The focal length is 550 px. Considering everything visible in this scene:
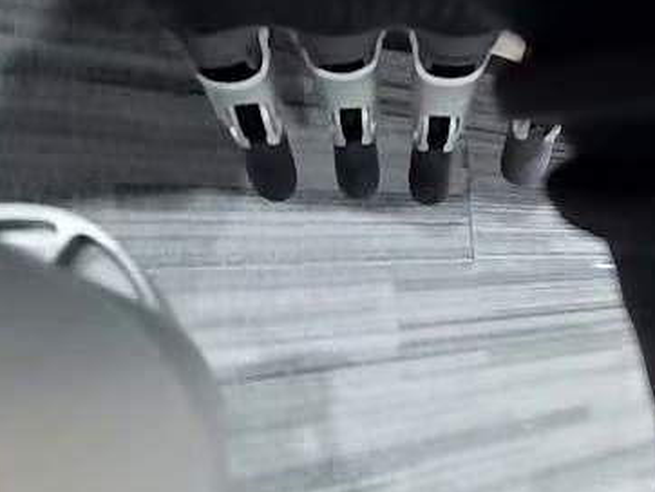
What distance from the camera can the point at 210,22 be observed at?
9.4cm

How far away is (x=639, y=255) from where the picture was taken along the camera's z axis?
0.06 metres

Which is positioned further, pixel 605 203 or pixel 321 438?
pixel 321 438

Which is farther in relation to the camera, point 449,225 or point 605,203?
point 449,225

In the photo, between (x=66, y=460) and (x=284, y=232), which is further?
(x=284, y=232)

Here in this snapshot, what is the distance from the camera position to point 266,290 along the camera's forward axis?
59.7 cm

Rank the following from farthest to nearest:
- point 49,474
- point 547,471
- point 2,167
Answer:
point 547,471, point 2,167, point 49,474

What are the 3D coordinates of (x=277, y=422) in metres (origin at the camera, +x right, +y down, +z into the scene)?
(-0.053, 0.192, 0.595)

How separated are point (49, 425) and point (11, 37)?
51.7cm

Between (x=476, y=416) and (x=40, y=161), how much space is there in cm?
57.2

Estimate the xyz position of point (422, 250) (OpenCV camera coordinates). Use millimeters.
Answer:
(118, 6, 667)

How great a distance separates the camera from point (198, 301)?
22.53 inches

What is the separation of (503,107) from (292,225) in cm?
53.9

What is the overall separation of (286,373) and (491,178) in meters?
0.37

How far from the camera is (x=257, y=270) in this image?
59.5cm

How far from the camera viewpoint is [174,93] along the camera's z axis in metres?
0.58

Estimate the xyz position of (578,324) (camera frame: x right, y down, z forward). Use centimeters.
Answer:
(36.6, 11.5, 76.7)

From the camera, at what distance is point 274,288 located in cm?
59.9

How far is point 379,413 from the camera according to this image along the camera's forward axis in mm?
637

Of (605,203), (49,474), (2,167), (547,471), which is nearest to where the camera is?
(605,203)

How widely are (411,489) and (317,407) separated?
0.556 feet

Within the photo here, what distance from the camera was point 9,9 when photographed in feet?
1.76

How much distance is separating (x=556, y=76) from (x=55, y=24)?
592 mm
